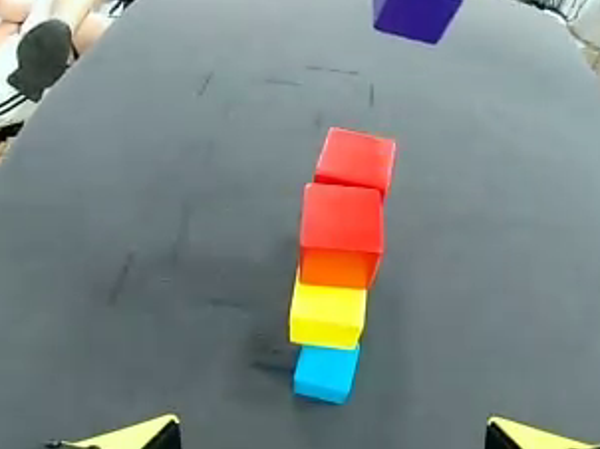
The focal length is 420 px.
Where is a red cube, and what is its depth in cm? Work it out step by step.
Position in the image: (340, 231)
Edges: (337, 284), (346, 187)
Size in the image = √((346 - 337)² + (284 - 187)²) = 97 px
Actual size ≈ 4.0 cm
Depth = focal length × actual size / size in the image = 420 × 4.0 / 97 = 17.3 cm
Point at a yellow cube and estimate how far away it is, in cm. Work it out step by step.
Position in the image: (326, 312)
Edges: (290, 309), (364, 322)
Size in the image = √((364 - 290)² + (322 - 309)²) = 75 px
Actual size ≈ 3.1 cm
Depth = focal length × actual size / size in the image = 420 × 3.1 / 75 = 17.4 cm
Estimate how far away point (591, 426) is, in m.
0.245
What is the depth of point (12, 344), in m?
0.229
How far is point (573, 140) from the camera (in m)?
0.397
